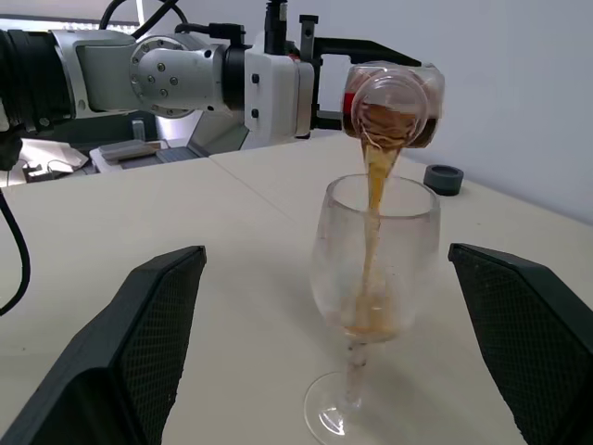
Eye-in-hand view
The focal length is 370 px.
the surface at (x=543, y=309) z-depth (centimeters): 6.7
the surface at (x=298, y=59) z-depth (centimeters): 23.6
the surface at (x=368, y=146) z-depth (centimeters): 20.8
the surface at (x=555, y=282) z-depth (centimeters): 7.2
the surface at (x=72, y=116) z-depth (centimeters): 26.3
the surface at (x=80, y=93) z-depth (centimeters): 25.5
